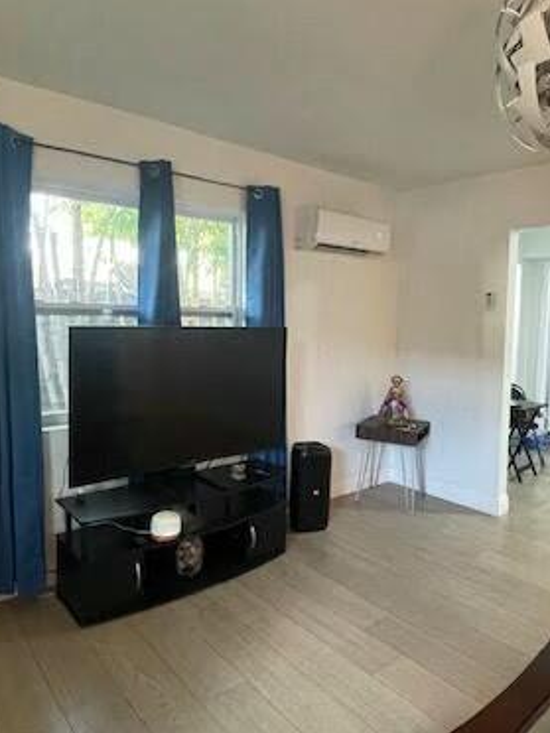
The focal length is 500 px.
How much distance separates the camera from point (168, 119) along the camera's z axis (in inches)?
110

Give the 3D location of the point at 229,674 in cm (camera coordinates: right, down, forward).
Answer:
(-17, 122, 204)

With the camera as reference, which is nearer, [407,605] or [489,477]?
[407,605]

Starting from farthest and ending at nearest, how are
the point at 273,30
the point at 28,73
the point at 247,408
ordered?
the point at 247,408
the point at 28,73
the point at 273,30

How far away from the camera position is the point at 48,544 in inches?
105

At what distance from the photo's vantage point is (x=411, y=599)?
8.34ft

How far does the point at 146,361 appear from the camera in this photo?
8.42 ft

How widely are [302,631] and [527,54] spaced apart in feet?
7.52

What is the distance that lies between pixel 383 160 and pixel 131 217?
5.63ft

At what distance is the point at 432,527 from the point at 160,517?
6.39 feet

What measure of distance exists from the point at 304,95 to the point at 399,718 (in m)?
2.66

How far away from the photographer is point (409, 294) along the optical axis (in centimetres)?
417

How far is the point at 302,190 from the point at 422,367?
1.71 meters

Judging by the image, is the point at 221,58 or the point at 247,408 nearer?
the point at 221,58

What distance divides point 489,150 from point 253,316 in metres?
1.81

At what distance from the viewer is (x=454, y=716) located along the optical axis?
1.78 meters

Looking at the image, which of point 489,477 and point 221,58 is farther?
point 489,477

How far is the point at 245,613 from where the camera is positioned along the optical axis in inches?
96.3

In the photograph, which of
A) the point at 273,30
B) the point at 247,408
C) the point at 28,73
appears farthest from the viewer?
the point at 247,408

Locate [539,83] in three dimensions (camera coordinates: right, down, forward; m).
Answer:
(0.53, -0.57, 0.98)

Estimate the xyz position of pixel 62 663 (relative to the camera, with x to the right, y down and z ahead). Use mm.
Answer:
(-858, 1202, 2123)

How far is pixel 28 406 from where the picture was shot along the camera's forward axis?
2434 mm

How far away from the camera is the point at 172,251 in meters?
2.79
